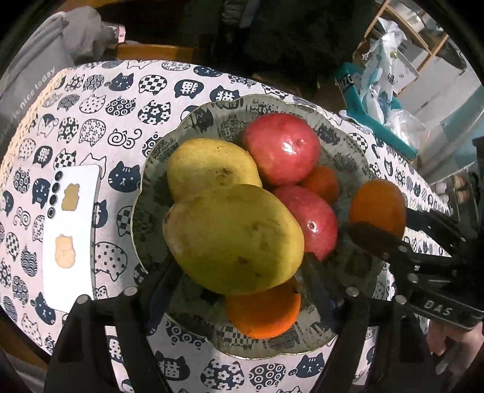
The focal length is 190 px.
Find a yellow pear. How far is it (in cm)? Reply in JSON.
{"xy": [234, 238], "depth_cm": 7.4}
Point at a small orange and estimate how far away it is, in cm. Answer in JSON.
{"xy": [264, 314], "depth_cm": 10.8}
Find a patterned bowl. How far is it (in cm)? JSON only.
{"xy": [197, 309], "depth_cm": 13.9}
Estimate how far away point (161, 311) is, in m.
0.075
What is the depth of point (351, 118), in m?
0.366
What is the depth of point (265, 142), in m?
0.142
